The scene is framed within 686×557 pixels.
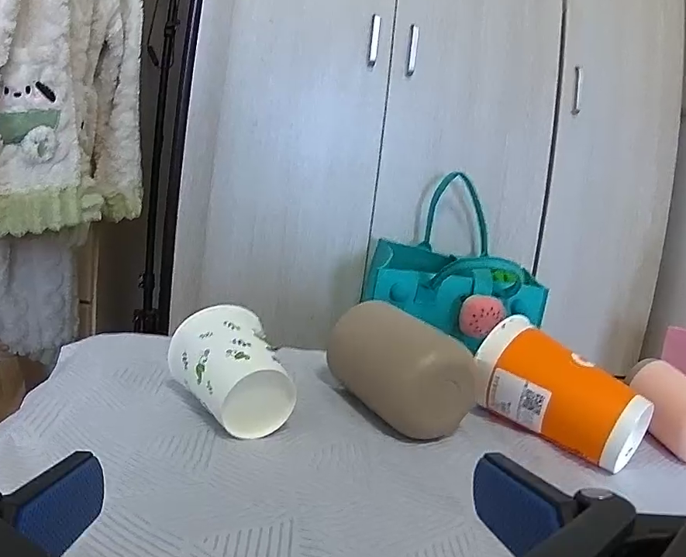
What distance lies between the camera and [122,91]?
2.868 feet

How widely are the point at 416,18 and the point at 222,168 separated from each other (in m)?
0.453

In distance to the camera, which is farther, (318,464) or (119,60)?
(119,60)

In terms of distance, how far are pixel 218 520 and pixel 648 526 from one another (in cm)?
22.6

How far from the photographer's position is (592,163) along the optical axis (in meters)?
1.112

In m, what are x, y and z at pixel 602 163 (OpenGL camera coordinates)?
(0.548, 0.248, -1.116)

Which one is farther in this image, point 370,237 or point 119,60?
point 370,237

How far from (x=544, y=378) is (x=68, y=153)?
2.016ft

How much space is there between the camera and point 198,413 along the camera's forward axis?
14.94 inches

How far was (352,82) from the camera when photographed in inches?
39.21

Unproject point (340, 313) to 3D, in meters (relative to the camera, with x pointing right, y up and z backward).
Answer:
(-0.004, -0.064, -1.074)

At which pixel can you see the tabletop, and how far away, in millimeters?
(276, 511), 281 millimeters

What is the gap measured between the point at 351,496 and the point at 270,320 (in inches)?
29.86

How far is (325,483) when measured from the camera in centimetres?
31.9

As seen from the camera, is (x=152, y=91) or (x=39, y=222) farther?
(x=152, y=91)

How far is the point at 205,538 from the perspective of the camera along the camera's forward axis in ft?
0.810

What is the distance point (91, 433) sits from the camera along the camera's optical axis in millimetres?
321

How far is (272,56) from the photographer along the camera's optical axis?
0.962 metres
